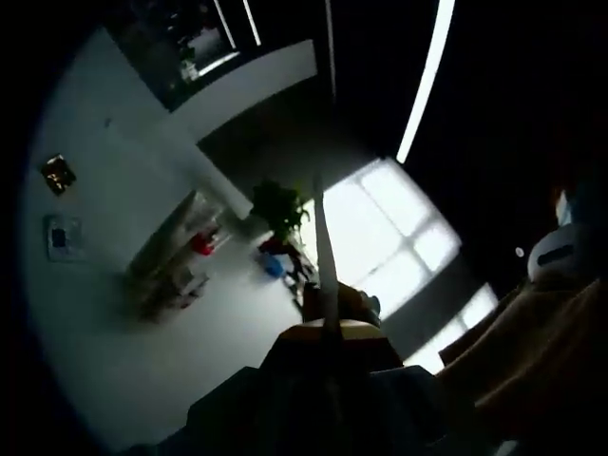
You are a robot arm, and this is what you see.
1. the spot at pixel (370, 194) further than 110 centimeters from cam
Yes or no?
Yes
